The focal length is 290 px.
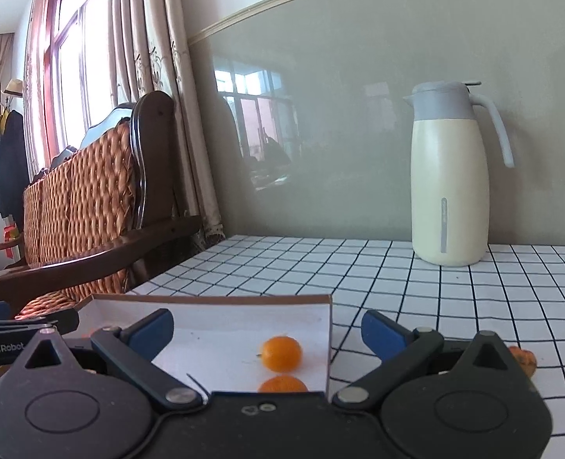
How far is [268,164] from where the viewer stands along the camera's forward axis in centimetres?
66.3

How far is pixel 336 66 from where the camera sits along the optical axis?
1.698ft

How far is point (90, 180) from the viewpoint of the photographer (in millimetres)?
736

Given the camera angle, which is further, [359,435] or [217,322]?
[217,322]

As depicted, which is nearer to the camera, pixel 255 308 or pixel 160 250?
pixel 255 308

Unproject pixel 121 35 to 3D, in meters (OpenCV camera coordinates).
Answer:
(-0.491, -0.619, 0.660)

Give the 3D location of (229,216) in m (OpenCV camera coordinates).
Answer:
(-0.140, -0.036, 0.764)

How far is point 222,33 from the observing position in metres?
0.615

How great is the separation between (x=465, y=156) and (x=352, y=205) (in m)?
0.276

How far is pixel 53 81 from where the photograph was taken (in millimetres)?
1375

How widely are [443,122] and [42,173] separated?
5.972 ft

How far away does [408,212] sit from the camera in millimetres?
531

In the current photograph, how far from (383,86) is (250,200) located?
0.412 meters

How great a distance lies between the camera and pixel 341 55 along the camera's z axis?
0.505 metres

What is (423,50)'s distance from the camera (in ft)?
1.393

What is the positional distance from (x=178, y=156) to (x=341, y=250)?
476 mm

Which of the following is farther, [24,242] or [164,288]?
[24,242]

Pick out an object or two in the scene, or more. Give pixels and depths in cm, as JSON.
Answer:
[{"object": "tray", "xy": [213, 300], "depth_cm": 30.7}, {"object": "cream thermos jug", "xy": [449, 173], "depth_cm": 35.7}]
